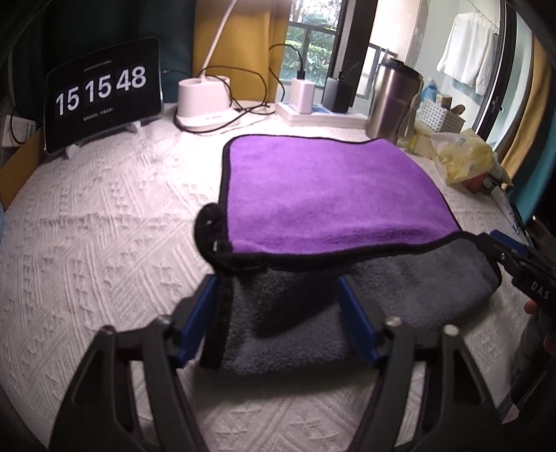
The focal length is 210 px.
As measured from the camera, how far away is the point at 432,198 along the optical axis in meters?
0.237

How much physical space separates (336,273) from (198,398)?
11.4 cm

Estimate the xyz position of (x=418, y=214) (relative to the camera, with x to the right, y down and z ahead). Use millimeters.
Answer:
(170, -13, 213)

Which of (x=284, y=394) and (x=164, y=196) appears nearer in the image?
(x=284, y=394)

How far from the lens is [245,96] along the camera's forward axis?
0.361 m

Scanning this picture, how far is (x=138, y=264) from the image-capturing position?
136 millimetres

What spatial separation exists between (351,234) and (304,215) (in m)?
0.043

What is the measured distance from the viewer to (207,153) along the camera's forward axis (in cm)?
24.5

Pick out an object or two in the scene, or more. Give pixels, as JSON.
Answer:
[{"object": "clock tablet", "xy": [104, 94]}]

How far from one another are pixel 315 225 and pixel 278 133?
195mm

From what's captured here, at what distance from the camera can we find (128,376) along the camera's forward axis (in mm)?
52

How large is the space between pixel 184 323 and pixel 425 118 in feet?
1.991

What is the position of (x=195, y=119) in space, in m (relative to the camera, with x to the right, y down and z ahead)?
(-0.131, -0.173, 0.300)

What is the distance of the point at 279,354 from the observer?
0.320 ft

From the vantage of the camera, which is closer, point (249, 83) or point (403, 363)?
point (403, 363)

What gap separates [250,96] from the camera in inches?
14.28

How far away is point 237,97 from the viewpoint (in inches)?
14.29

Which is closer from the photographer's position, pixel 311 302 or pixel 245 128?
pixel 311 302
